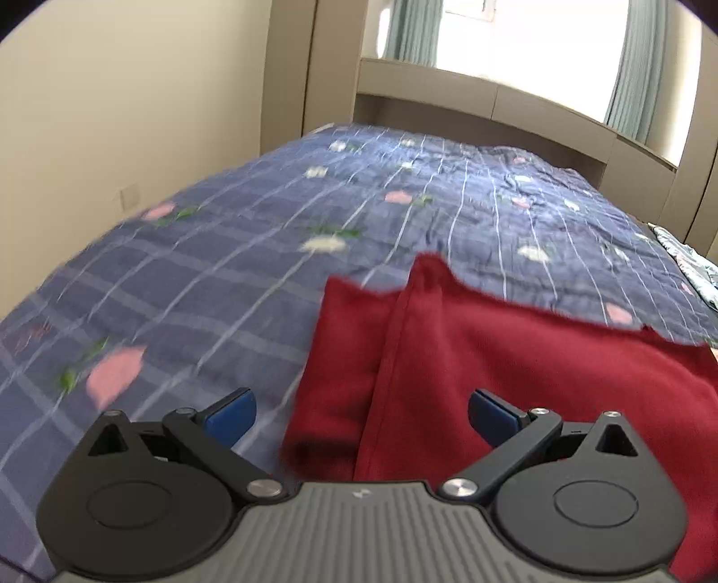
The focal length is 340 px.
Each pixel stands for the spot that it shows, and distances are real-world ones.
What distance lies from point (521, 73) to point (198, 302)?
2166 mm

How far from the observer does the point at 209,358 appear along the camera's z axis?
0.207m

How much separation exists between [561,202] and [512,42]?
1588 millimetres

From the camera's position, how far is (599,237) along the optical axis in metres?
0.509

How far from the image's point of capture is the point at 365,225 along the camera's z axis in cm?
39.3

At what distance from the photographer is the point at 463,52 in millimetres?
1485

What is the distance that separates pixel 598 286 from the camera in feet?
1.146

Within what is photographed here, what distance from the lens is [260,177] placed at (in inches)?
19.44

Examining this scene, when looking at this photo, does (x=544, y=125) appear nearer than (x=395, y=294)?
No

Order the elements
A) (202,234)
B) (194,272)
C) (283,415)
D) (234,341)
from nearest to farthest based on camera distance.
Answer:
(283,415)
(234,341)
(194,272)
(202,234)

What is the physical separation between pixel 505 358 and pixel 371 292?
106mm

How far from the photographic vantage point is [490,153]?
99.7 centimetres

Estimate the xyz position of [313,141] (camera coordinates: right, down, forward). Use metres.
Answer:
(-0.126, -0.433, 0.768)

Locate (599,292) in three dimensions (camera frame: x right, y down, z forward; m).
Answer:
(0.295, -0.022, 0.339)

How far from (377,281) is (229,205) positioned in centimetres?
23.8

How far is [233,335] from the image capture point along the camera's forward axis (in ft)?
0.744

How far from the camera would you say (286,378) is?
0.673ft

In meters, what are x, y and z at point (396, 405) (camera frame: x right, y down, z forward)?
(0.018, 0.051, 0.172)

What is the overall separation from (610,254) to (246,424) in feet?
1.951

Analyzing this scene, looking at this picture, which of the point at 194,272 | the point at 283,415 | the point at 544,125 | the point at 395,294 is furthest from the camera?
the point at 544,125

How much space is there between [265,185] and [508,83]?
188.0 centimetres

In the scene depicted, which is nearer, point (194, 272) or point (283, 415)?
point (283, 415)

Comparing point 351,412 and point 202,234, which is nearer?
point 351,412
